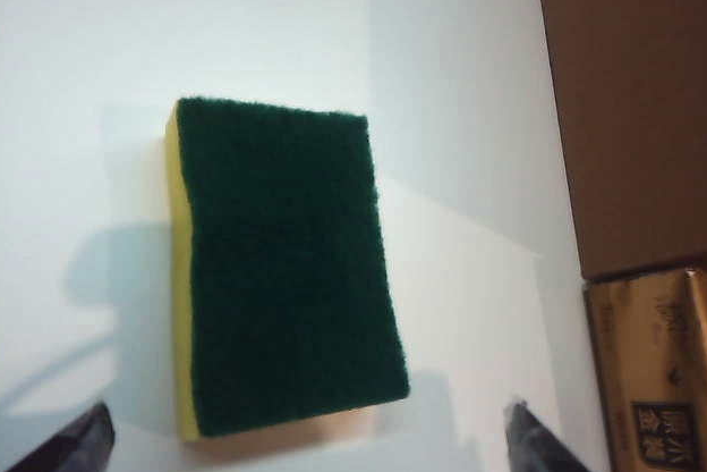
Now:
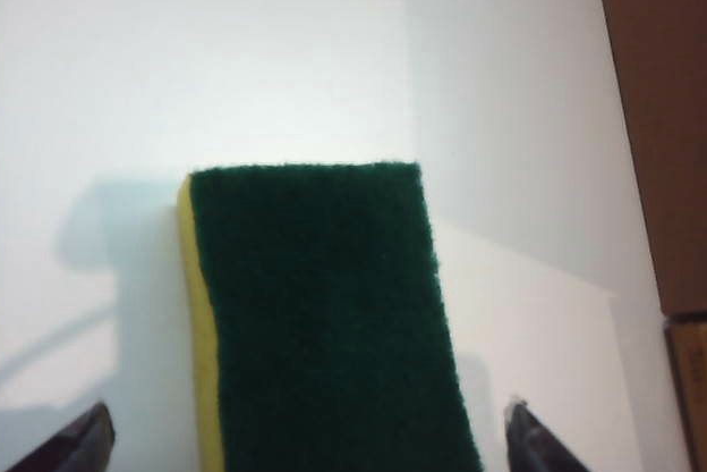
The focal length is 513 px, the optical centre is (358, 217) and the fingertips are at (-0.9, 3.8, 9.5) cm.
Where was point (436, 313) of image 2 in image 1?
[374, 234]
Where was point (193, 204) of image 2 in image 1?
[178, 123]
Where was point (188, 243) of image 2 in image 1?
[173, 157]
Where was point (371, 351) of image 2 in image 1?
[317, 256]
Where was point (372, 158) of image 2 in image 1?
[327, 108]
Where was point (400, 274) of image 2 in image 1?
[345, 199]
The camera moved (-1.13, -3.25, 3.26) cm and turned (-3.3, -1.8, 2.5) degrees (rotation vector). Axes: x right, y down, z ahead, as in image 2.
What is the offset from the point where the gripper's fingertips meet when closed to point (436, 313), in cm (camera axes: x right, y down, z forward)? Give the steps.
Match in image 1: (374, 234)
Lens distortion: small
With the camera's turn undone = (374, 234) rotated by (3.3, 1.8, -2.5) degrees = (390, 203)
Shift in y = 203 − 313 = -110 px
Pixels from centre = 203 − 217 = -14 px
Depth = (focal length × move down − pixels from centre × move ahead) ÷ shift = (513 × (-3.25) − (-14) × 3.26) ÷ (-110) = (-1667.25 − (-45.64)) ÷ (-110) = -1621.61 ÷ (-110) = 14.7 cm
Right of the camera = (x − centre x) × depth ÷ focal length = (436 − 358) × 14.7 ÷ 513 = 2.2 cm
Down from the camera = (y − centre y) × depth ÷ focal length = (313 − 217) × 14.7 ÷ 513 = 2.8 cm
Offset = (right, down, depth) − fingertips = (2.2, 2.8, 14.7) − (-0.9, 3.8, 9.5) = (3.1, -1.0, 5.2) cm
Would the fingertips close on that exact spot? no
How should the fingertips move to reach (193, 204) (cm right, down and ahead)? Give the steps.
Match in image 1: (178, 123)
Lens distortion: small
With the camera's turn undone = (178, 123) rotated by (3.3, 1.8, -2.5) degrees = (189, 101)
Shift in y = 101 − 204 = -103 px
Pixels from centre = 101 − 217 = -116 px
Depth = (focal length × move down − pixels from centre × move ahead) ÷ shift = (513 × (-3.25) − (-116) × 3.26) ÷ (-103) = (-1667.25 − (-378.16)) ÷ (-103) = -1289.09 ÷ (-103) = 12.5 cm
Right of the camera = (x − centre x) × depth ÷ focal length = (193 − 358) × 12.5 ÷ 513 = -4.0 cm
Down from the camera = (y − centre y) × depth ÷ focal length = (204 − 217) × 12.5 ÷ 513 = -0.3 cm
Offset = (right, down, depth) − fingertips = (-4.0, -0.3, 12.5) − (-0.9, 3.8, 9.5) = (-3.1, -4.1, 3.0) cm
Would the fingertips close on that exact spot? no
